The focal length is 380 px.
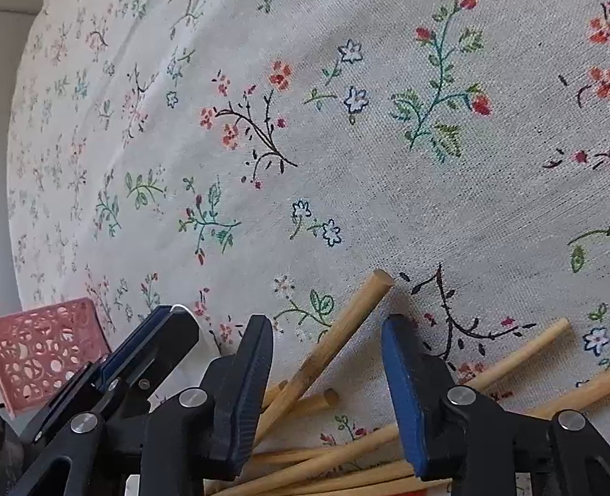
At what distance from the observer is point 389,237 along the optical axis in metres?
0.122

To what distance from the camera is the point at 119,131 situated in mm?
219

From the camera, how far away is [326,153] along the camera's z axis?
5.13 inches

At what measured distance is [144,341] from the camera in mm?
156

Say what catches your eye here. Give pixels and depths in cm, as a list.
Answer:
- chopsticks (520, 352): 9.8 cm
- pink basket (42, 356): 22.3 cm

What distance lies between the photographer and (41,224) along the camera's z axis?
0.360 metres

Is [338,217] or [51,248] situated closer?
[338,217]

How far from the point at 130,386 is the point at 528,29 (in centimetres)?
19.5

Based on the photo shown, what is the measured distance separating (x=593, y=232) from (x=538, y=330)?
3.4 cm

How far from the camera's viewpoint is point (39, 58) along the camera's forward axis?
0.340 m

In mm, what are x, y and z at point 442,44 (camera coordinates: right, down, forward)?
(42, -63, 99)

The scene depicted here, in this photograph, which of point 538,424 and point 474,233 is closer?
point 538,424

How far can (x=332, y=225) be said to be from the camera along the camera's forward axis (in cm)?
13.4

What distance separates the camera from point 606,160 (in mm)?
77

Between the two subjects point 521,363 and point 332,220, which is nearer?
point 521,363

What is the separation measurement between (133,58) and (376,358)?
22.7 centimetres

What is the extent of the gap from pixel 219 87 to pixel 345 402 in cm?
14.7

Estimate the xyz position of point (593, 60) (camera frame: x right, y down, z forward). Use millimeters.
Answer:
(81, -52, 72)
